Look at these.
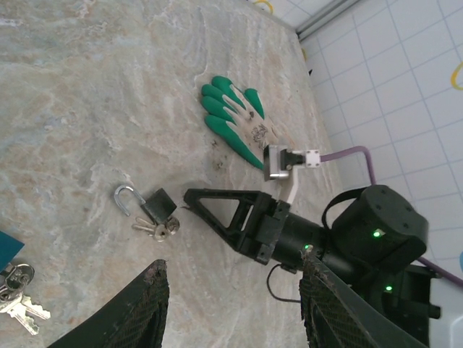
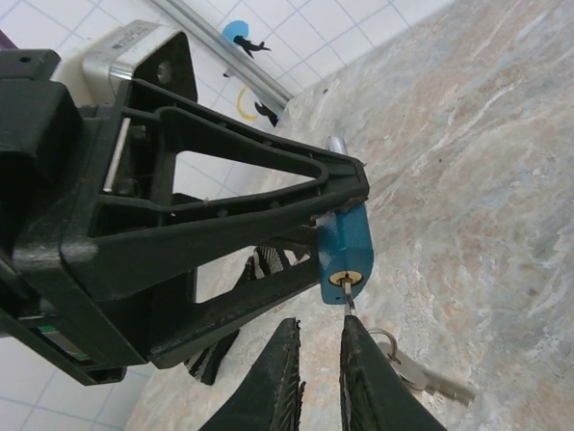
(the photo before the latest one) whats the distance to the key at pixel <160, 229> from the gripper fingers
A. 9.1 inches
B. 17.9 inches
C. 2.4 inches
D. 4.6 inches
A
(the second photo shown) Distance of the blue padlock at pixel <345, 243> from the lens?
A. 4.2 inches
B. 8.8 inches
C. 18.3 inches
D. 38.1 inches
A
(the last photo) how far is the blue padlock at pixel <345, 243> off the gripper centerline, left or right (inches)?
0.3 inches right
